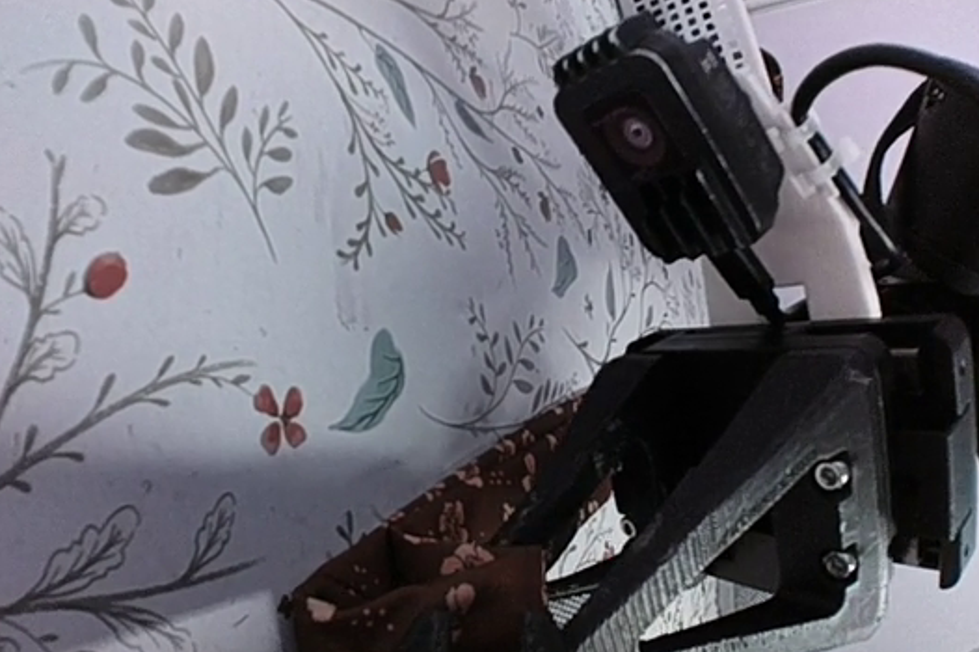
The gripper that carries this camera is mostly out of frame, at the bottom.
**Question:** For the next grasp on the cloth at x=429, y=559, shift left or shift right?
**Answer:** left

